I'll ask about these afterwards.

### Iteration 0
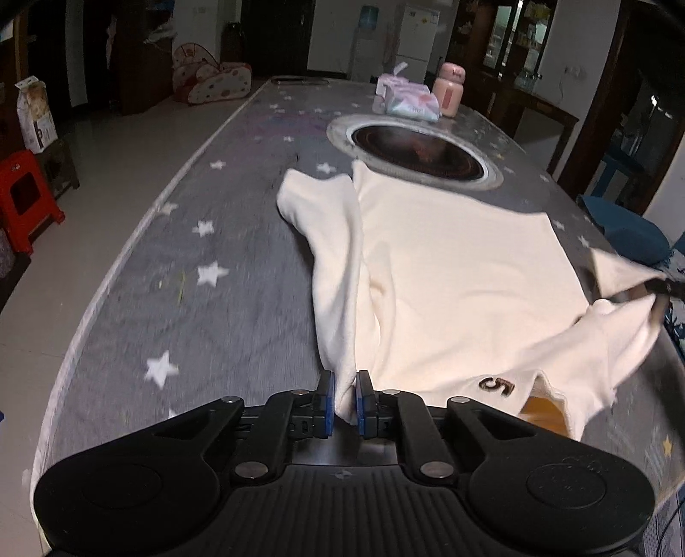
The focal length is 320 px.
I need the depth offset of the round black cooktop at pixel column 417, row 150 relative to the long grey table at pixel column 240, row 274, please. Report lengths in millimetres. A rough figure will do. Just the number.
253

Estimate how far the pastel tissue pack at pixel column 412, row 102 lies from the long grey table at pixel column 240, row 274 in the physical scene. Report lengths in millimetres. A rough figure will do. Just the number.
599

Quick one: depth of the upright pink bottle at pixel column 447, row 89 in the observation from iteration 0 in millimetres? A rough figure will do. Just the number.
656


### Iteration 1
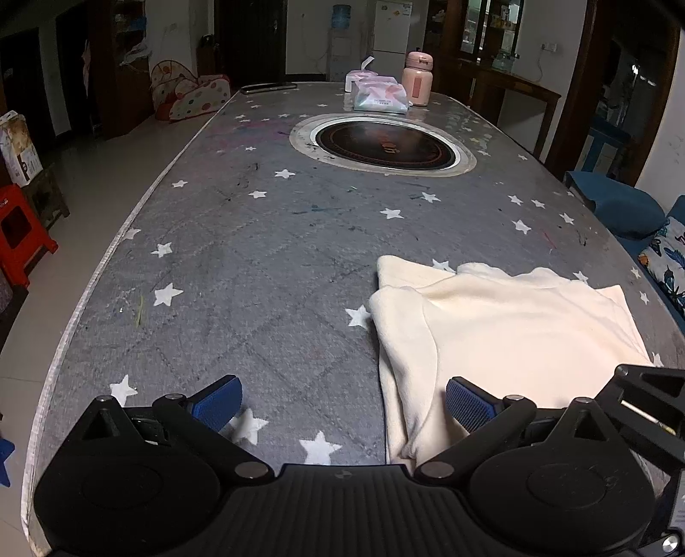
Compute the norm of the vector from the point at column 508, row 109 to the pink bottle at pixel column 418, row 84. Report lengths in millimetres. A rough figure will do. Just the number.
2465


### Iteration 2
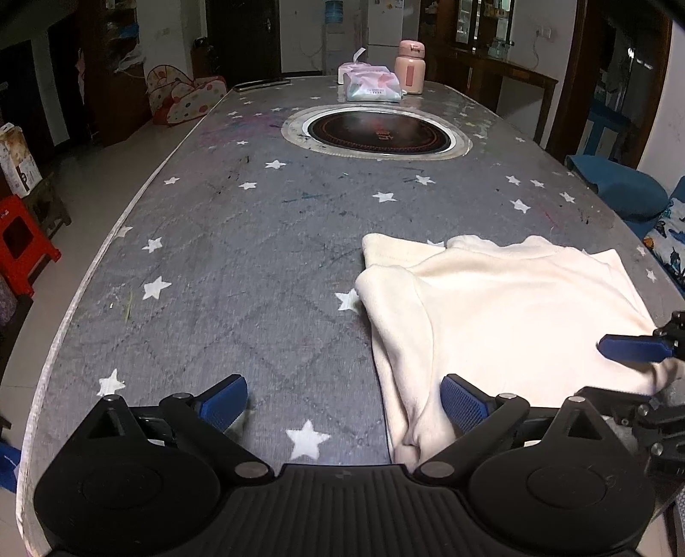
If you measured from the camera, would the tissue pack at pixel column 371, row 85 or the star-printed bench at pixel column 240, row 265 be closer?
star-printed bench

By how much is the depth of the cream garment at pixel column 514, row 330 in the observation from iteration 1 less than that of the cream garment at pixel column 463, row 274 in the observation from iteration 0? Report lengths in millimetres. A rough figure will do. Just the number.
70


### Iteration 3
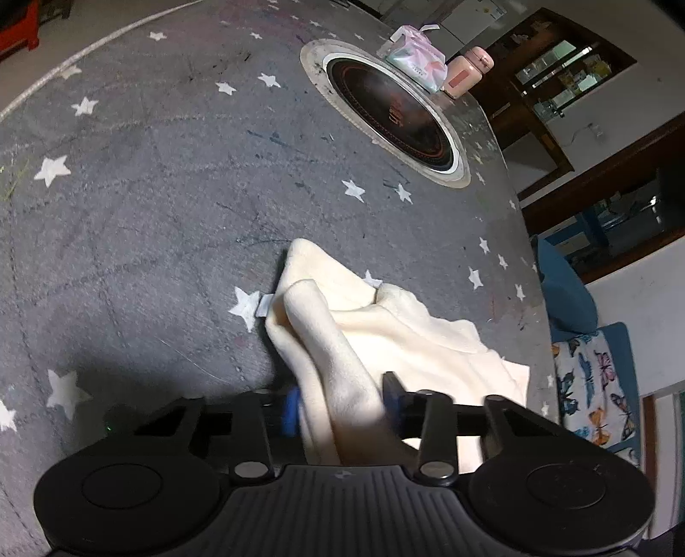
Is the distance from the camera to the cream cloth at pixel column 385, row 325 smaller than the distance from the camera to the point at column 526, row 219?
yes

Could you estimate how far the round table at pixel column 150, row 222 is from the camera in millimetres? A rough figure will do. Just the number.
151

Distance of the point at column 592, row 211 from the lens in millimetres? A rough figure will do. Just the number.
2283

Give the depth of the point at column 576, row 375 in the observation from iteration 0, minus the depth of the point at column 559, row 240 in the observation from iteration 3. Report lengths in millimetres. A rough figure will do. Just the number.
-2430

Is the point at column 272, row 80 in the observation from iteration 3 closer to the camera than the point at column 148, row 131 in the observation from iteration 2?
yes

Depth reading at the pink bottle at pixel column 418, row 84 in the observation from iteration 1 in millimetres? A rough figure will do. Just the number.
655

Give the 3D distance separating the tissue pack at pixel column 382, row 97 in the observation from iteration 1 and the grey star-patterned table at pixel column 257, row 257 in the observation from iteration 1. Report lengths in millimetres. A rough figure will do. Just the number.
543

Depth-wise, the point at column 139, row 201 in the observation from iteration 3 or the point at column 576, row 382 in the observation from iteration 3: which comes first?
point at column 139, row 201 in the observation from iteration 3

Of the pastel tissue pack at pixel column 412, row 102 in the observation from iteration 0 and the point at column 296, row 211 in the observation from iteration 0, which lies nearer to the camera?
point at column 296, row 211 in the observation from iteration 0

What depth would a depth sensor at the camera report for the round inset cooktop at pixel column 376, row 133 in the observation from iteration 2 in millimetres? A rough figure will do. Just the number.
460

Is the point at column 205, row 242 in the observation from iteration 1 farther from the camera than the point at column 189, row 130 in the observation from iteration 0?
no

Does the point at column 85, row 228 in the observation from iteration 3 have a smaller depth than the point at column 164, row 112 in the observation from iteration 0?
yes

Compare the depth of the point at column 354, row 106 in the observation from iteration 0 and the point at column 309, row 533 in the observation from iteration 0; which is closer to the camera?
point at column 309, row 533 in the observation from iteration 0

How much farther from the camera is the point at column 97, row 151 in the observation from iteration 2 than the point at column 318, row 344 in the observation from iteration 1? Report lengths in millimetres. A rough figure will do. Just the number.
2232

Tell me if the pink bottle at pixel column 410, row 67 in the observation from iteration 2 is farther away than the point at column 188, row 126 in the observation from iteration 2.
no

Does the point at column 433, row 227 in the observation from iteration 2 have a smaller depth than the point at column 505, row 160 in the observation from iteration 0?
yes

